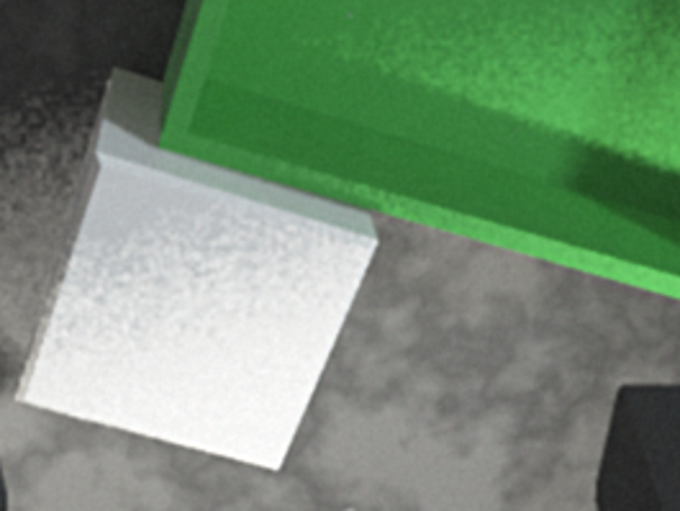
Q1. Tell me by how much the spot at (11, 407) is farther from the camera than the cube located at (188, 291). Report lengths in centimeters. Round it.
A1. 5

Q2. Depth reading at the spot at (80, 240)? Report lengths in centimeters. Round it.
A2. 15

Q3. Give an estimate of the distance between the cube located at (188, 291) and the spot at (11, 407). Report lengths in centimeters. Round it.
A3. 6

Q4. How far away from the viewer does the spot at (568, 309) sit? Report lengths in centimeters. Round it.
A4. 21

